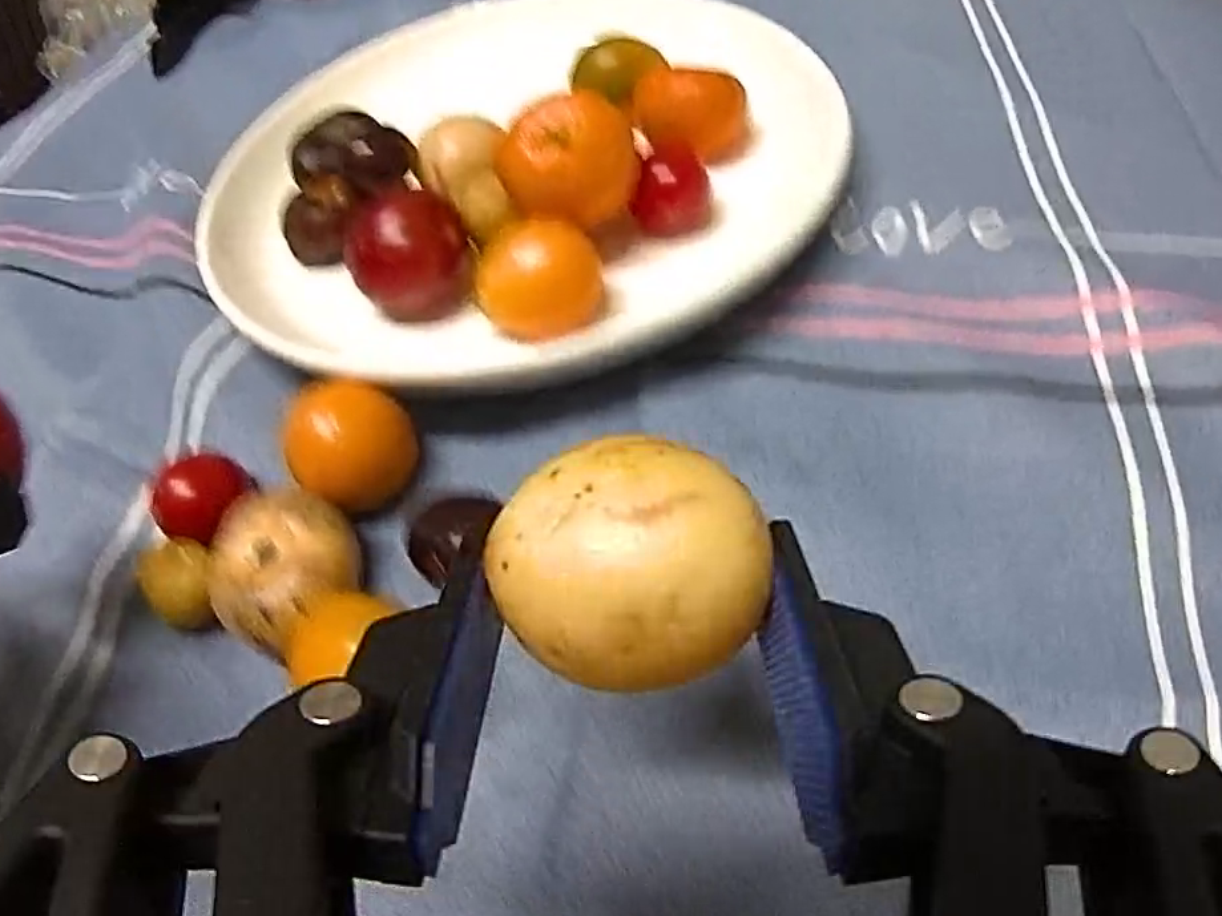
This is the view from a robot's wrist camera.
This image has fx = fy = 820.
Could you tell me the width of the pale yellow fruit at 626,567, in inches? Maybe 1.4 inches.
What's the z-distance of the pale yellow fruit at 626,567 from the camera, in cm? I'd say 9.7 centimetres.
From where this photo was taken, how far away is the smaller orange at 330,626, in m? Maybe 0.164 metres.
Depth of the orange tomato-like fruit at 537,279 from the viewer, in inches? The orange tomato-like fruit at 537,279 sits about 9.6 inches away.
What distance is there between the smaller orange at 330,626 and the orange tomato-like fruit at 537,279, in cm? approx 11.9 centimetres
